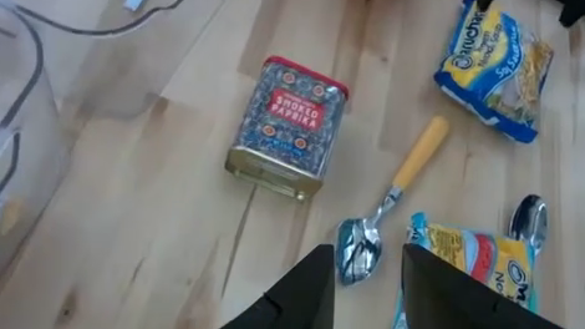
- The spot at [161, 283] from the spot at [85, 38], distance (millimeters)? No need to be exact. Return JSON.
- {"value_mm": 185}
- how about the spot at [85, 38], is it farther than 200 mm from the camera
Return JSON.
- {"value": true}
- Distance of the spot at [198, 325] from the lens (millimeters)? No need to be exact. Return JSON.
- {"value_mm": 258}
- Check the photo: how much farther is the spot at [581, 295] than the spot at [36, 252] (millimeters)? No need to be exact. Return JSON.
- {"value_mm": 86}
- Tell me if the spot at [102, 54] is farther away than the spot at [161, 283]. Return JSON.
- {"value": true}
- Give the 3D distance separating the spot at [36, 252] and the spot at [385, 24]. (Unit: millimeters) No need to be exact. Return JSON.
- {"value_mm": 339}
- How far from the camera would you say the spot at [385, 24] is (millimeters)? No need to be exact. Return JSON.
- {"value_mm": 394}
